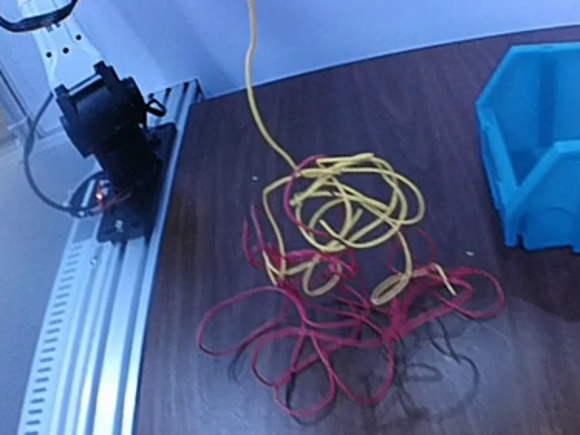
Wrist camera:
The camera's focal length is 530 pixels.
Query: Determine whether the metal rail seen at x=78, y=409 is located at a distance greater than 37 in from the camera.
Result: no
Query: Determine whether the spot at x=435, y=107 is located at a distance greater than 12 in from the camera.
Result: yes
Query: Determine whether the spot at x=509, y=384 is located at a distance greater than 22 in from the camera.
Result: no
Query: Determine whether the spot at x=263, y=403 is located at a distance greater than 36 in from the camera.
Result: no
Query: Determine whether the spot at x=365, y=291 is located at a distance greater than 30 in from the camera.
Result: no
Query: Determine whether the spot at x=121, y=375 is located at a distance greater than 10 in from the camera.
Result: yes
